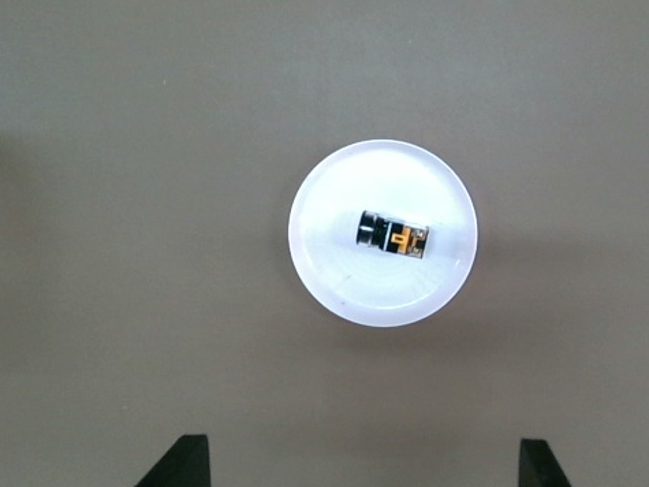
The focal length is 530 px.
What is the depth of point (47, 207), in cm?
53.4
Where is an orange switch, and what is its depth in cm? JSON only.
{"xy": [394, 234], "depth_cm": 50.0}
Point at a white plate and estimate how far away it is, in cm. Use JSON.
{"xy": [373, 290], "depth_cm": 54.5}
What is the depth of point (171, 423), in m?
0.577
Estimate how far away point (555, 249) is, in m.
0.536
